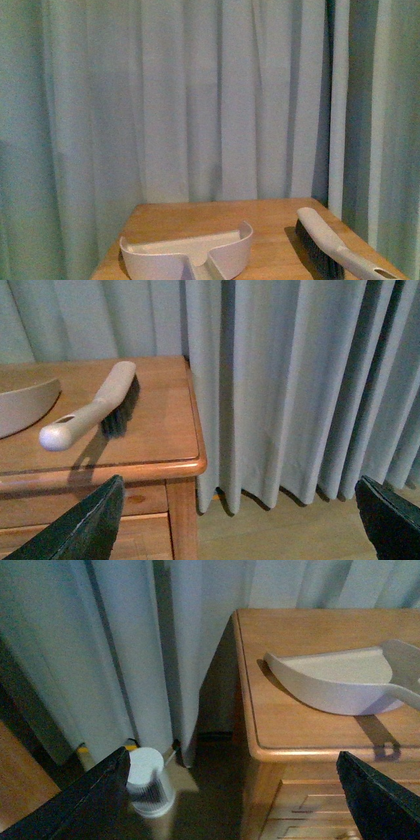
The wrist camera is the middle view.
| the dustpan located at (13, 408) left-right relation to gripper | Left |
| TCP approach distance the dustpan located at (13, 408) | 245 mm |
